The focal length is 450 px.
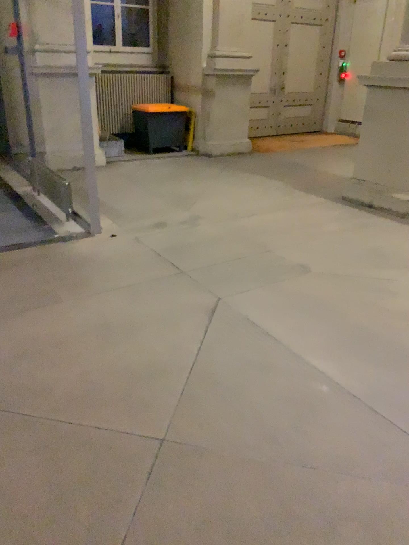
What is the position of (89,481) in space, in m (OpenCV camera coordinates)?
(-0.42, 0.78, 1.65)

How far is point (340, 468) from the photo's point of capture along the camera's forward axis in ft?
5.70

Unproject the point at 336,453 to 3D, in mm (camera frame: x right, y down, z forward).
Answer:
(527, 742, 1802)

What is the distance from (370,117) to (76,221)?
10.6 ft

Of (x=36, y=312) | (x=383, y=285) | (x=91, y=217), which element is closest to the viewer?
(x=36, y=312)

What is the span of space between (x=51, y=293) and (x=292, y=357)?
159 centimetres

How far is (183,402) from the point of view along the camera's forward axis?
6.72 feet

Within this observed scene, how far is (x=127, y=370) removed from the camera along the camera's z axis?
2.25 meters

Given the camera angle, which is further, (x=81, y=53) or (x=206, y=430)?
(x=81, y=53)

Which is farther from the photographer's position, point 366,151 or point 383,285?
point 366,151

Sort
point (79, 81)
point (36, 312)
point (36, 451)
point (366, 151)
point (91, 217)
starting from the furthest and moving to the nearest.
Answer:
1. point (366, 151)
2. point (91, 217)
3. point (79, 81)
4. point (36, 312)
5. point (36, 451)

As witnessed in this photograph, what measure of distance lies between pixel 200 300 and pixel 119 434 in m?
1.21

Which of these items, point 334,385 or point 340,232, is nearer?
point 334,385

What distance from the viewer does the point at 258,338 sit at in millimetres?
2537

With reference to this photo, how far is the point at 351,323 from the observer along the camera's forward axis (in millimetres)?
2717

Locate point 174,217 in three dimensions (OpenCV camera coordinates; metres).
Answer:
(-0.28, -0.48, 4.44)

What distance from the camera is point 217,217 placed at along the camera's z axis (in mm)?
4473

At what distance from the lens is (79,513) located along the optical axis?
1.54m

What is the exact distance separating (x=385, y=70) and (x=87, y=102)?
3046mm

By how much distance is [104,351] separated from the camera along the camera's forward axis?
2387mm

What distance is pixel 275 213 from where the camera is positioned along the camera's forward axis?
4637mm

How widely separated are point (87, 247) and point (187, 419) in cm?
214

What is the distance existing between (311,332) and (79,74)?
2.58 metres
